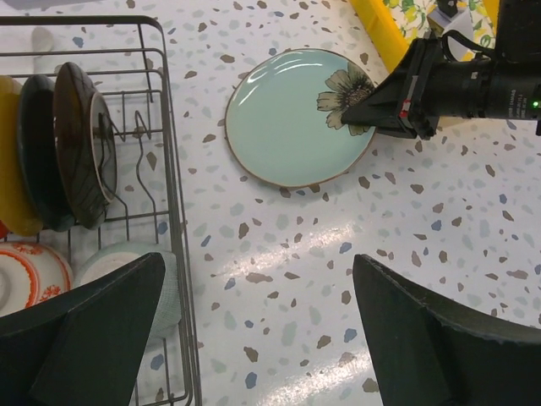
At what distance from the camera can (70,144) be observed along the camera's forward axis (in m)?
0.261

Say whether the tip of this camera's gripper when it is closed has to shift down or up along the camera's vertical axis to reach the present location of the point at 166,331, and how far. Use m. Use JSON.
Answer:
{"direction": "down", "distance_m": 0.099}

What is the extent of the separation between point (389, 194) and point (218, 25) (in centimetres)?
36.3

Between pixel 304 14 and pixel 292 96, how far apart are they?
0.192 m

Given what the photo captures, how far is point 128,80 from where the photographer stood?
1.481 ft

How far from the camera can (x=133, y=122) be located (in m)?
0.432

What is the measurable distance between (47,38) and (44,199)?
0.299 meters

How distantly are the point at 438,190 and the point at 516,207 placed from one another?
0.121m

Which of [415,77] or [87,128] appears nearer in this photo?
[87,128]

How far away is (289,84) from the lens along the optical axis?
1.489ft

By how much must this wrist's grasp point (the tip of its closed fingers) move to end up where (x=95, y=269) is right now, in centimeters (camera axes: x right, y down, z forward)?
(-15.6, 3.4, 15.0)

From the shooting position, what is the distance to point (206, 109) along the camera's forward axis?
0.453 m

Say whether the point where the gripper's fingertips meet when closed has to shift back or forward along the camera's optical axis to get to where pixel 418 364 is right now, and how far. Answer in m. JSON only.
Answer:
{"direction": "back", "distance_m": 0.065}

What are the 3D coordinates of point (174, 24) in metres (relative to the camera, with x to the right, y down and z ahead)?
(-0.154, -0.274, 0.496)

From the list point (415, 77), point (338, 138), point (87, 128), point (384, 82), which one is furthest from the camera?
point (338, 138)

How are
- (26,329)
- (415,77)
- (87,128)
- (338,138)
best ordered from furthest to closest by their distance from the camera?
(338,138) → (415,77) → (87,128) → (26,329)

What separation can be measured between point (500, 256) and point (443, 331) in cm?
45.6

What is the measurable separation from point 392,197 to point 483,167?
0.163m

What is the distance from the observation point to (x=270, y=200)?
0.421 metres

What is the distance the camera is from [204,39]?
49.5 cm

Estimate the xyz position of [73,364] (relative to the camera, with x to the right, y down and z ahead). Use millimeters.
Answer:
(-50, 39, 81)

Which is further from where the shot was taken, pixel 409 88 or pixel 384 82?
pixel 384 82

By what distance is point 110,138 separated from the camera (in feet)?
1.140

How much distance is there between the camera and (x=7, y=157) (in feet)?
0.858

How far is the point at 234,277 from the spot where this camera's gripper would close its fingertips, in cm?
24.4

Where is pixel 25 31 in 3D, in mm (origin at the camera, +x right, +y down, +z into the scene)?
(-321, -223, 420)
